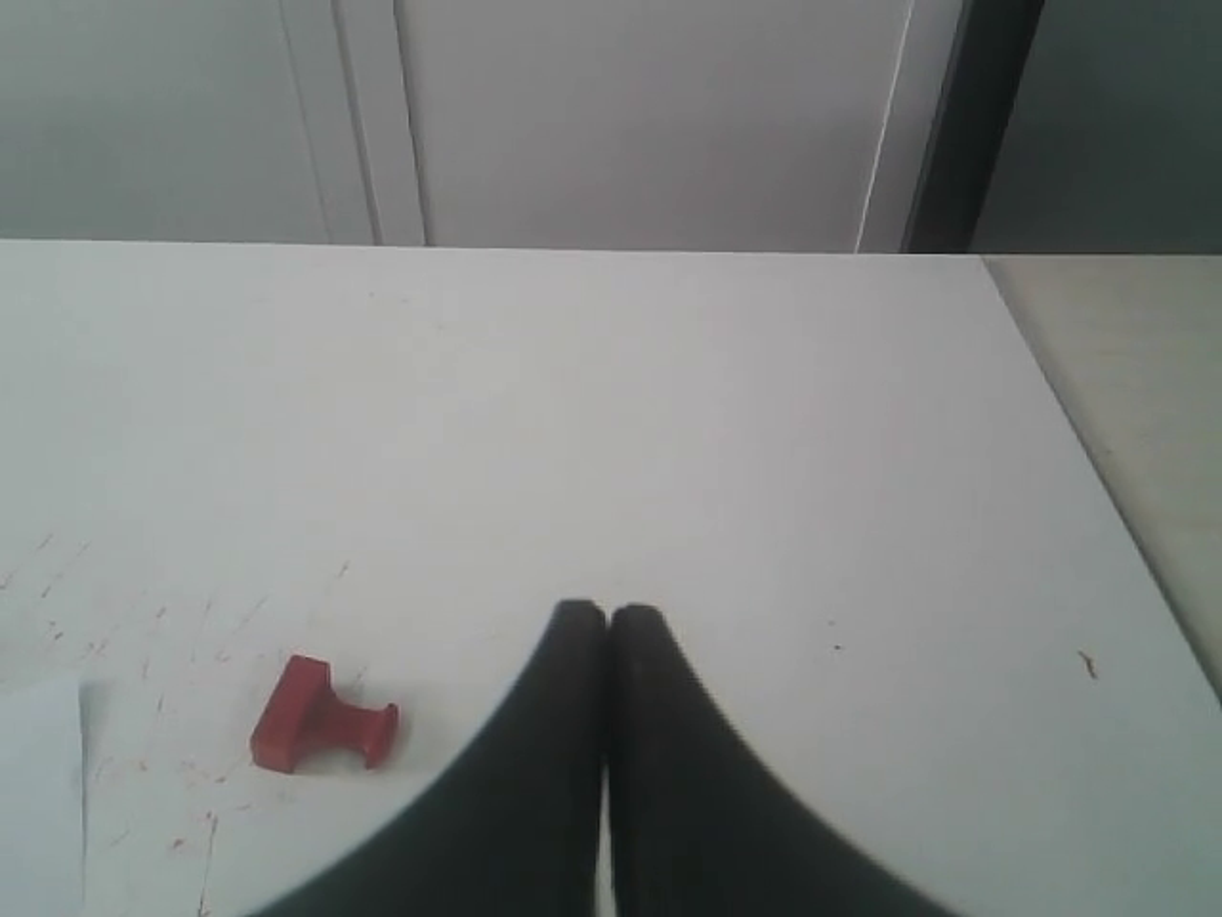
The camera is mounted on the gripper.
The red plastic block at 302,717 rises 23mm from the tabletop.
